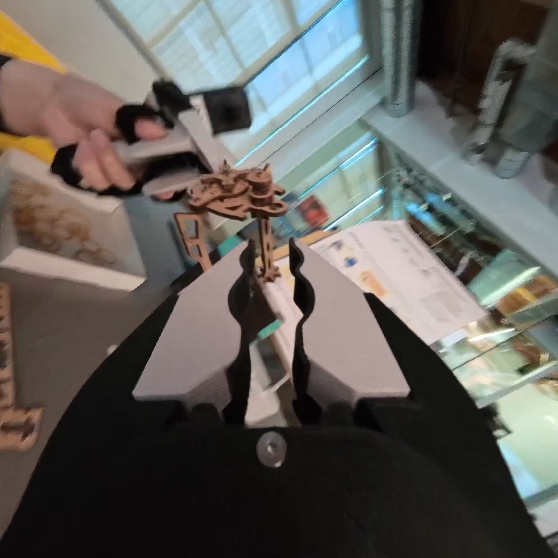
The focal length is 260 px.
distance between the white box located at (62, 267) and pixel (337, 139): 12.6 feet
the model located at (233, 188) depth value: 0.5 feet
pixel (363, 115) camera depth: 10.8 feet
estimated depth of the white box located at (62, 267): 1.1 feet
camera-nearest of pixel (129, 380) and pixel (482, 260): pixel (129, 380)
